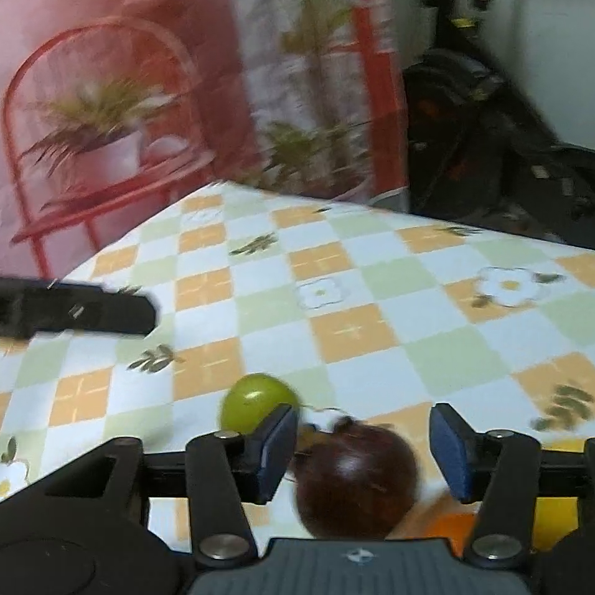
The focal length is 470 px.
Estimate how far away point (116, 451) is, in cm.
8.0
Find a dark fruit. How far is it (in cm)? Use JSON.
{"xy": [357, 480], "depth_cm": 18.2}
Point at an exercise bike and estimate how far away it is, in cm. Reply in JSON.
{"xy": [485, 160], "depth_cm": 110.9}
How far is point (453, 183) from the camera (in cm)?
123.6
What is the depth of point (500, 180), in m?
1.118
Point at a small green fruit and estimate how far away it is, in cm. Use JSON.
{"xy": [257, 393], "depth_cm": 24.3}
